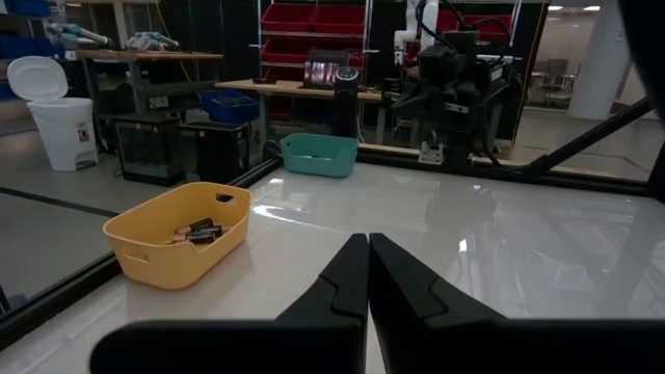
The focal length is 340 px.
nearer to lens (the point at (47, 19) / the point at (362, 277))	point at (362, 277)
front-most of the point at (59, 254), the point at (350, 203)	point at (350, 203)
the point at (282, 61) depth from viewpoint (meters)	3.61
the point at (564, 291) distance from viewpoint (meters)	0.37
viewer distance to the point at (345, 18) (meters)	3.48
